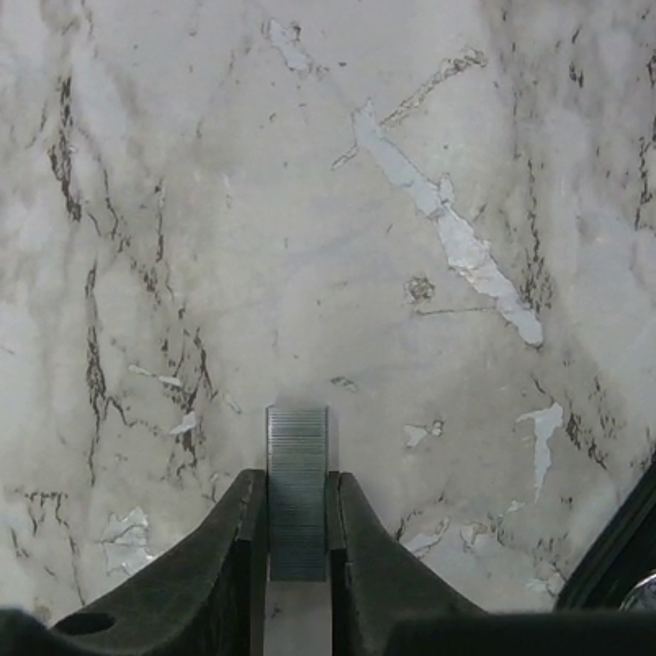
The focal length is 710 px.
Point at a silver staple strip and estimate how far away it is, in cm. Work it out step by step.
Location: (296, 426)
Endpoints: (297, 409), (297, 579)
Apparent size = 579 - 409 = 170 px
True size ≈ 3.6 cm
Depth = focal length · true size / apparent size = 710 · 3.6 / 170 = 15.0 cm
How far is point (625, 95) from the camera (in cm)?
14.6
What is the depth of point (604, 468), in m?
0.150
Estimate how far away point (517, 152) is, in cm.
14.8
